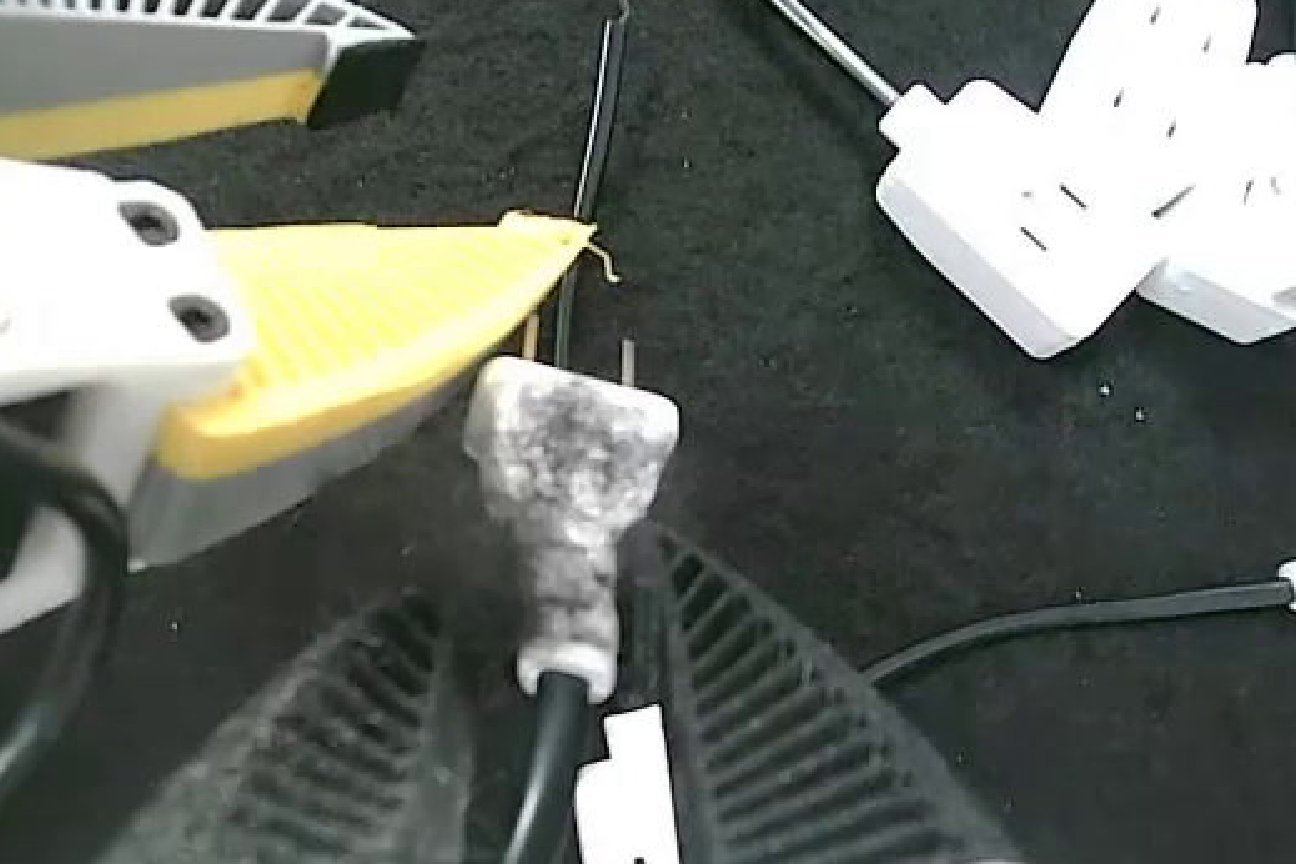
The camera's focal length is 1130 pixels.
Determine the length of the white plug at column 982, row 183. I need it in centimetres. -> 5.7
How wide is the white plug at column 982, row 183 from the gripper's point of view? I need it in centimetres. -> 3.5
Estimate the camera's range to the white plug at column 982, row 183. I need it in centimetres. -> 21.4
